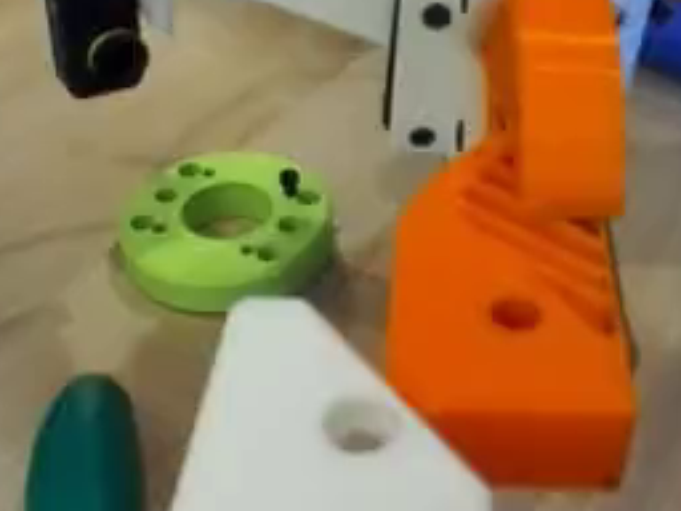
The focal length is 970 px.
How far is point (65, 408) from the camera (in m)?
0.316
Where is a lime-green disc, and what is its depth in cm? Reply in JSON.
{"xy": [230, 214], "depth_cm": 43.3}
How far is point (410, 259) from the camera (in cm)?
16.4
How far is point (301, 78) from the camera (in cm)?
53.8
